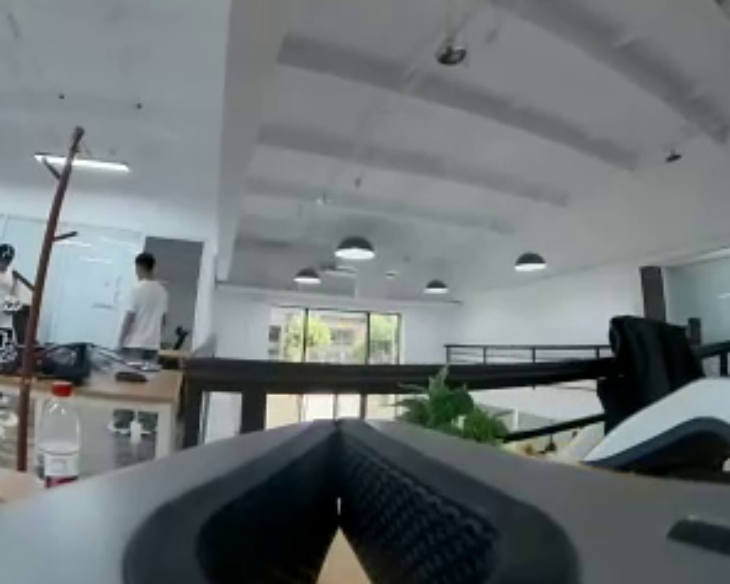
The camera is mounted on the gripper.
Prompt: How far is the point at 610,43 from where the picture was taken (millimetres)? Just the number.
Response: 2722

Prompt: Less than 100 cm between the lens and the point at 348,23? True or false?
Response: false

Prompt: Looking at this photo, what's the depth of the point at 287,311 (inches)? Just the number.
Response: 270

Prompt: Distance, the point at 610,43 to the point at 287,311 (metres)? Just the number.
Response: 6.21

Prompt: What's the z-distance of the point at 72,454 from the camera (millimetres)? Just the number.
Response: 458

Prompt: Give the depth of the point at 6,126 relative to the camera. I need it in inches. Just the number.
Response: 148

